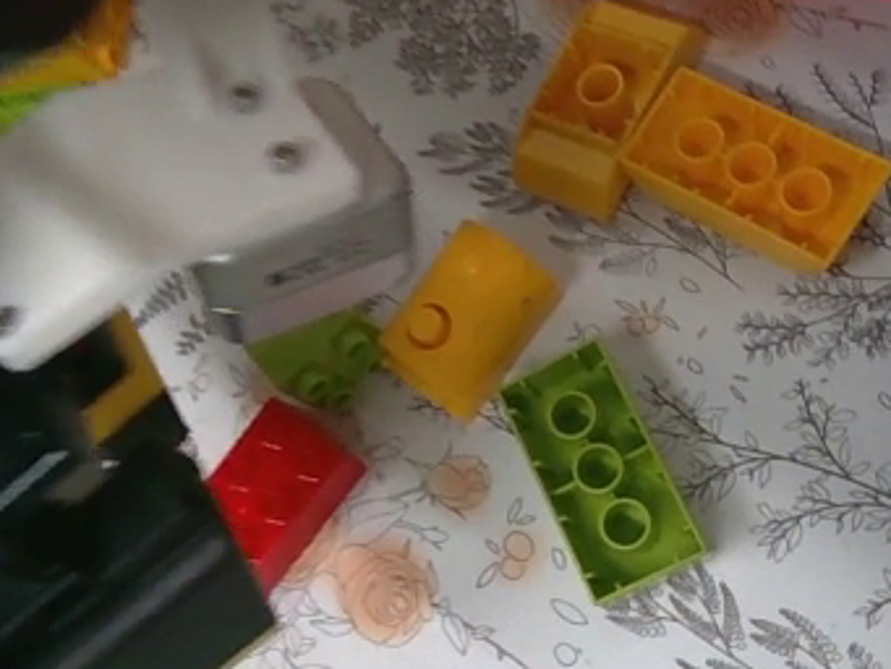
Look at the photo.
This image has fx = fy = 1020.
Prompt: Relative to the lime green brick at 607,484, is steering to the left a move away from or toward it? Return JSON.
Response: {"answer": "away from"}

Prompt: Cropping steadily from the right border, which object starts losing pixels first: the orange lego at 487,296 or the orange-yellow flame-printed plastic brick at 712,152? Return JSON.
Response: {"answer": "the orange-yellow flame-printed plastic brick"}

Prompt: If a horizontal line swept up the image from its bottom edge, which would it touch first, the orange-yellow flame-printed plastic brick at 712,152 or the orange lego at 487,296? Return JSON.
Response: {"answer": "the orange lego"}

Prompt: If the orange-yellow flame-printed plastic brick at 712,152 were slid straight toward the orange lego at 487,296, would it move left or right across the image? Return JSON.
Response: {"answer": "left"}

